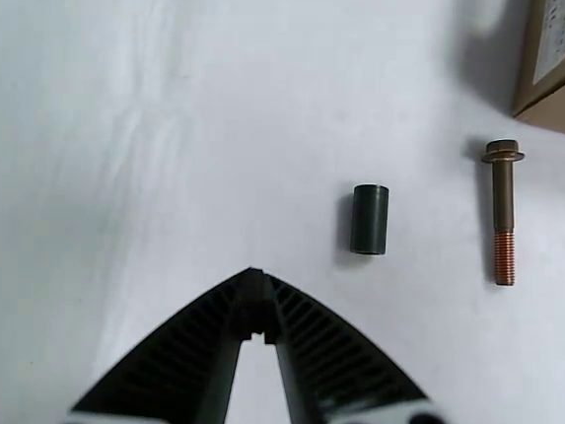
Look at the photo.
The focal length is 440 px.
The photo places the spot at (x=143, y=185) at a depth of 246 millimetres.
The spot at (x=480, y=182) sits 245 millimetres from the camera.
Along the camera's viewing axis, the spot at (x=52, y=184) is 247 millimetres out.
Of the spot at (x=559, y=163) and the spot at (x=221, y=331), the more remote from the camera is the spot at (x=559, y=163).
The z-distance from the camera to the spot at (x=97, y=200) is 245 millimetres.
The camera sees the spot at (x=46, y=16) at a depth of 267 millimetres.
